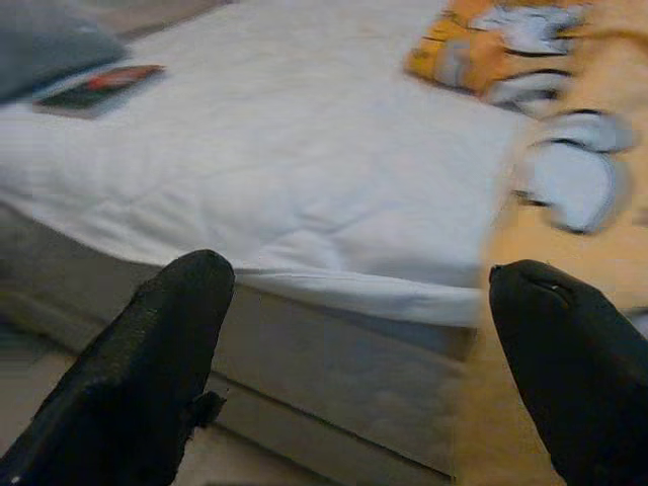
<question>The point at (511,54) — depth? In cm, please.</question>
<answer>51.0 cm</answer>
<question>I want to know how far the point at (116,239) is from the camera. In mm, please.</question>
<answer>523 mm</answer>
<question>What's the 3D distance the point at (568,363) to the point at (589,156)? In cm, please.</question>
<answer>36.2 cm</answer>
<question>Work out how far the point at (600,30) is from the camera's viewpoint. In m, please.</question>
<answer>0.438 m</answer>
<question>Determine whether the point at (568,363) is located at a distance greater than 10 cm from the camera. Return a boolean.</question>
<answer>false</answer>
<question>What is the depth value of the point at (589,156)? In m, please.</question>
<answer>0.365 m</answer>
